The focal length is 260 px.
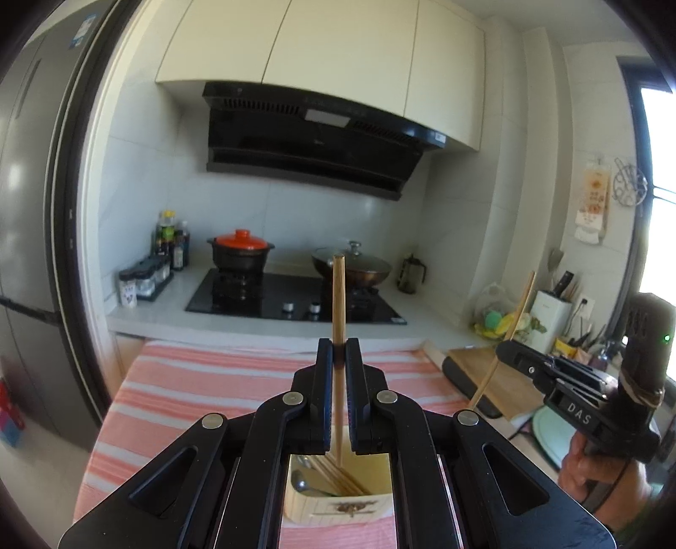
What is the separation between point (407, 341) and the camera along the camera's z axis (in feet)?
2.686

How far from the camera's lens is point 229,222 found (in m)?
1.101

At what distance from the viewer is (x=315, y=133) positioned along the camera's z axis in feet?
2.929

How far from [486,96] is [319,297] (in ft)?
3.784

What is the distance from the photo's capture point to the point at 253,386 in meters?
0.551

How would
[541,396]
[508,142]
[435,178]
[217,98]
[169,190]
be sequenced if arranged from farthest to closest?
[435,178] → [169,190] → [508,142] → [217,98] → [541,396]

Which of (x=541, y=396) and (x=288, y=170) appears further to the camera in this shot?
(x=288, y=170)

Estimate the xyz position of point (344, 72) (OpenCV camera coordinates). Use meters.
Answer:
(0.029, -0.691, 0.670)

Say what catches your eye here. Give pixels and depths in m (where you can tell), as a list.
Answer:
- black stove (295,300)
- metal spoon (301,485): 0.281 m
- pink striped cloth (203,380): 0.518 m
- red-lidded pot (240,249): 0.817 m
- wooden chopstick (339,304)
- cream utensil box (338,507)

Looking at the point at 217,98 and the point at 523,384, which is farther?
the point at 217,98

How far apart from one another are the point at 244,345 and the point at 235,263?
305 mm

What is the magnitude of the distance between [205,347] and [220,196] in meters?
0.716

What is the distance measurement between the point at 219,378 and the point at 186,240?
0.723 meters

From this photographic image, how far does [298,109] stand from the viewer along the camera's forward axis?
749 mm

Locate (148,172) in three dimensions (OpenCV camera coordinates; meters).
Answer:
(-0.683, -0.389, 0.712)

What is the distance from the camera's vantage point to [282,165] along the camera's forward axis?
99.2 cm

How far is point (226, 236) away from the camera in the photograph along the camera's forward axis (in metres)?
0.880

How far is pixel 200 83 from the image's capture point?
59.4cm
